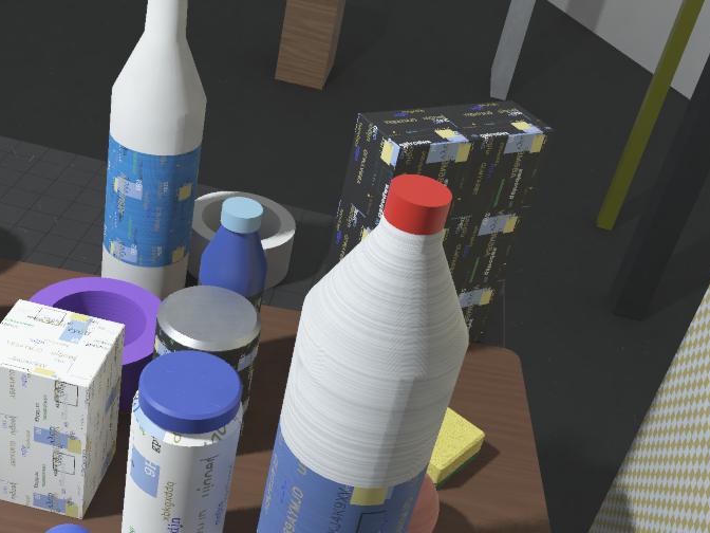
[INFO] the jar seen at (182, 444) distance to camera: 52 cm
[INFO] line length the point at (26, 385) to the bottle seen at (370, 377): 24 cm
[INFO] Euclidean distance the jar seen at (182, 444) to the box seen at (47, 407): 11 cm
[INFO] camera proximity the bottle seen at (370, 377) vs the point at (464, 138): the bottle seen at (370, 377)
[INFO] the box seen at (47, 407) observed depth: 58 cm
[INFO] camera-to-point at (26, 385) distance: 57 cm
[INFO] deeper object, the point at (90, 408) vs the point at (362, 501): the point at (90, 408)
[INFO] the point at (171, 242) distance from viewpoint: 81 cm
